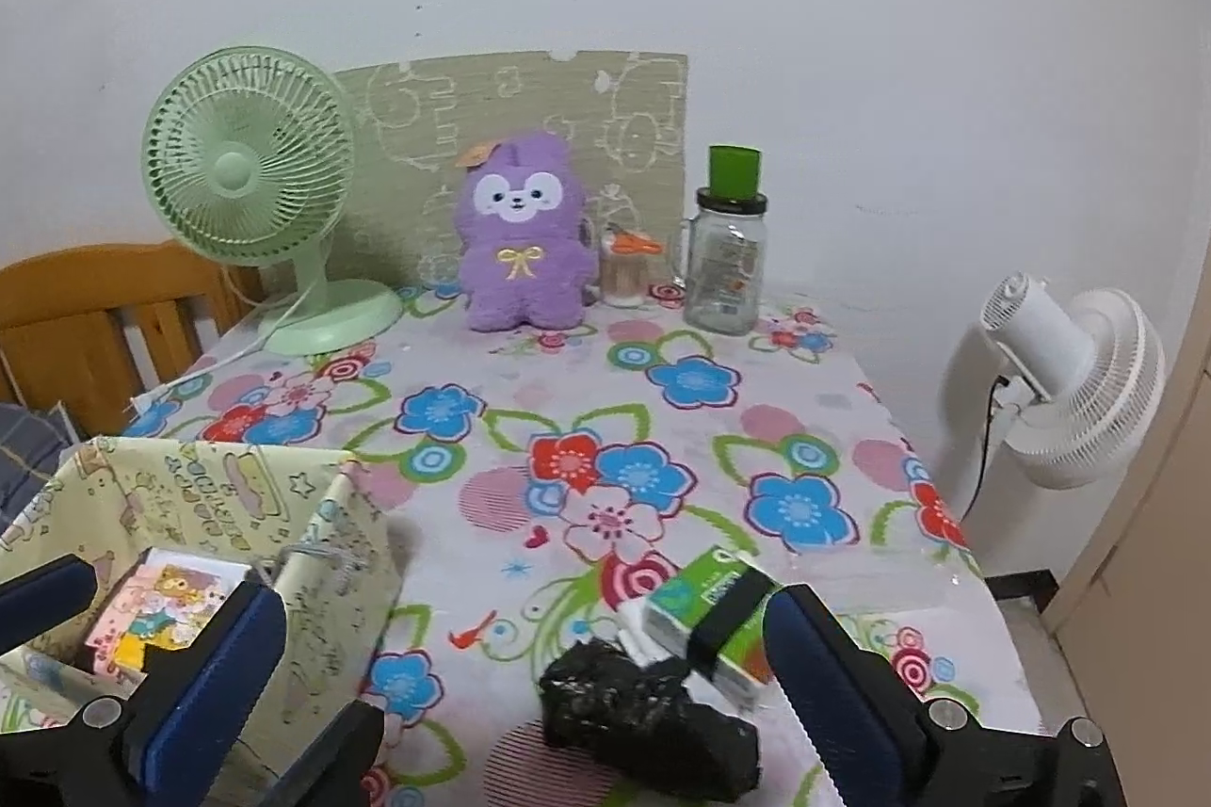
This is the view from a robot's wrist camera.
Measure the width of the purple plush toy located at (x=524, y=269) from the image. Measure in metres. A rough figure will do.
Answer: Looks like 0.12 metres.
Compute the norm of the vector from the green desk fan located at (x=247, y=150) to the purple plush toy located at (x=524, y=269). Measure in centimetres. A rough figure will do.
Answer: Estimated: 29 centimetres.
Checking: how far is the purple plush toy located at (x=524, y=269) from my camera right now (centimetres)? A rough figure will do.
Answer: Depth: 56 centimetres.
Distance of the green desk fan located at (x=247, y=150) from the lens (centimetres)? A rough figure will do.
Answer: 42 centimetres or so.
